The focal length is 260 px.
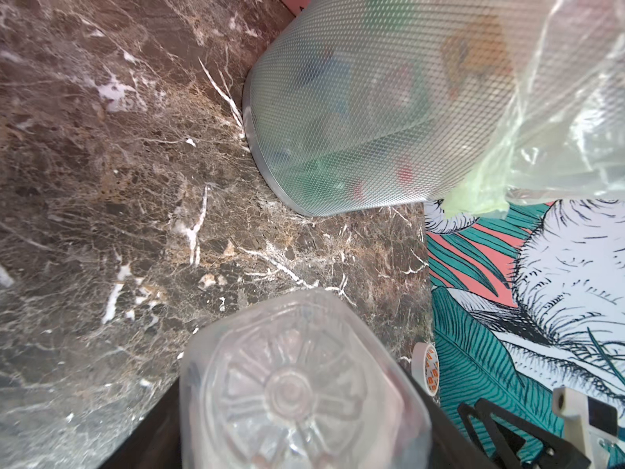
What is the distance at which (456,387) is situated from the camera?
2.274 ft

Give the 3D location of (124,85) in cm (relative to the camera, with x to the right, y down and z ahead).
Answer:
(-15.2, -11.3, 19.9)

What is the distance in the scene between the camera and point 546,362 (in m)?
0.597

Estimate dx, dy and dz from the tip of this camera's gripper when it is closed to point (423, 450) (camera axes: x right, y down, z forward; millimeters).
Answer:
(38, 7, -19)

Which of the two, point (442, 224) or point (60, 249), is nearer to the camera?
point (60, 249)

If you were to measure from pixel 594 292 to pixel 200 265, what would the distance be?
74.4 cm

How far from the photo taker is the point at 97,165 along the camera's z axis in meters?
0.180

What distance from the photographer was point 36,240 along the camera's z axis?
0.152 meters

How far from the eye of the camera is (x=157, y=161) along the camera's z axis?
213mm

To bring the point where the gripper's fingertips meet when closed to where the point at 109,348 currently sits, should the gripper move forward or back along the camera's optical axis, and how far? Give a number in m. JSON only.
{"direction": "forward", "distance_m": 0.080}

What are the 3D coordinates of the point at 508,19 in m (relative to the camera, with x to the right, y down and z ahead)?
(0.094, -0.097, 0.131)

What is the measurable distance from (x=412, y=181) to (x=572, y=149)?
0.319ft

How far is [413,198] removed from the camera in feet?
0.855

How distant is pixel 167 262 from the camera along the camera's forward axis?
0.211 meters

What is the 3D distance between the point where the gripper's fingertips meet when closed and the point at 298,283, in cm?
23.2

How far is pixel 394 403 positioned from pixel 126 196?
0.704 ft

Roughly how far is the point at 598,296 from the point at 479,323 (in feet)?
0.700

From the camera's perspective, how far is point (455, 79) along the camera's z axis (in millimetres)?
165

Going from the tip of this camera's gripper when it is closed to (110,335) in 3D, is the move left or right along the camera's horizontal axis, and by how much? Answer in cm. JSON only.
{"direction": "left", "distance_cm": 13.4}

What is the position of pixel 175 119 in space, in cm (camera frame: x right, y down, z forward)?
(-12.5, -9.8, 22.9)

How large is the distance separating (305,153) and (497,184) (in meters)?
0.159

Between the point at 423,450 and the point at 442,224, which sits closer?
the point at 423,450

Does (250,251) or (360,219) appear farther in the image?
(360,219)

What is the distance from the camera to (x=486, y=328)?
672mm

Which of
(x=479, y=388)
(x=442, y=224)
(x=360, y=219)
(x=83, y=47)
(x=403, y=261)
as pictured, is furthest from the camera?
(x=442, y=224)

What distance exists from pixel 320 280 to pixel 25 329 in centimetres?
28.1

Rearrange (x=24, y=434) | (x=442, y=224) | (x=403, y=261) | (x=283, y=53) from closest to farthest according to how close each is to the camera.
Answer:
(x=24, y=434)
(x=283, y=53)
(x=403, y=261)
(x=442, y=224)
